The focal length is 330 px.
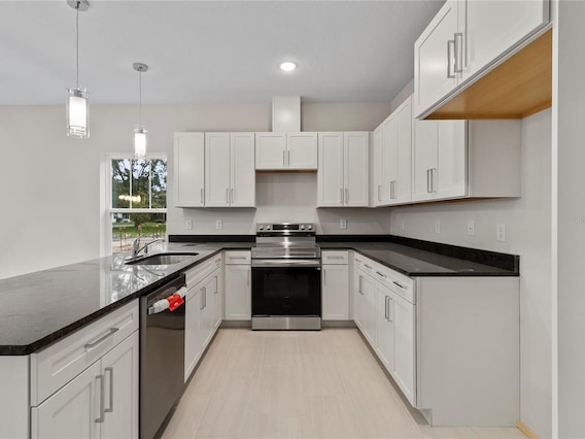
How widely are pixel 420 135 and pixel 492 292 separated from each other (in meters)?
1.23

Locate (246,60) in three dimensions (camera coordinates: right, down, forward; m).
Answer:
(-0.43, -1.47, 3.00)

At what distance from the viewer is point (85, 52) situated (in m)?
2.78

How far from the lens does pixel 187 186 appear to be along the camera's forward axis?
3848 millimetres

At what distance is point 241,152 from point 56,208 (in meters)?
2.57

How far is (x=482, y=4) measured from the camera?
1363 mm

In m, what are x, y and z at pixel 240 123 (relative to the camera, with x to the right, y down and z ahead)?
(-0.67, -1.24, 4.17)

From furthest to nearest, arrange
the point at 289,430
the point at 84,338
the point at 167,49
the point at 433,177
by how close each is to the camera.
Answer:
the point at 167,49 > the point at 433,177 > the point at 289,430 > the point at 84,338

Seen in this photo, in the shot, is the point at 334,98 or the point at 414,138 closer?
the point at 414,138

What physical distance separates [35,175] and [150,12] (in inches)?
122

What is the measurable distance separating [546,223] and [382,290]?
1162mm

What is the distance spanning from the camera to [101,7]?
7.25 ft

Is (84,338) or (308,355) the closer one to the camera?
(84,338)

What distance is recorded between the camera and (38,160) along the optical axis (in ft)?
13.5

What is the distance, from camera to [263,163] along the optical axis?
384 centimetres

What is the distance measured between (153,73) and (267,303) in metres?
2.67

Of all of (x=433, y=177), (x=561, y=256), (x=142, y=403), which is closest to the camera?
(x=561, y=256)

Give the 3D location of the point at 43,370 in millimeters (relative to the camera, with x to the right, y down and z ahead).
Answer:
(-719, 436, 913)

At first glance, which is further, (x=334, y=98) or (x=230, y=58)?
(x=334, y=98)

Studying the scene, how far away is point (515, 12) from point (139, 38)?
2592mm

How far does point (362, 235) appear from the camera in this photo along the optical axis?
4206 mm

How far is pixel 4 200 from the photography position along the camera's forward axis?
13.3 ft

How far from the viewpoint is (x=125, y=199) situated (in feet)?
14.1
